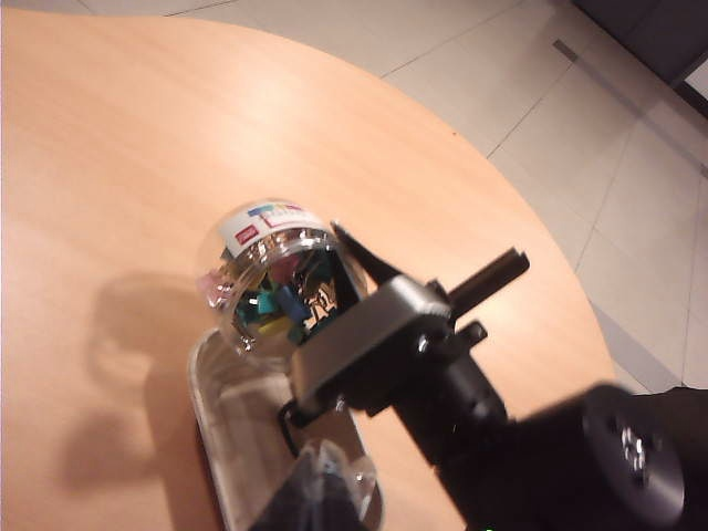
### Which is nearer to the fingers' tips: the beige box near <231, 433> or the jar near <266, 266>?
the jar

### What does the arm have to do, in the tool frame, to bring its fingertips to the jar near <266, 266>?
left 5.1 cm, down 6.5 cm and forward 19.6 cm

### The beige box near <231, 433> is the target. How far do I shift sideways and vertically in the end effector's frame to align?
left 9.4 cm and down 21.9 cm

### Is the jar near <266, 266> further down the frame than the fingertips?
no

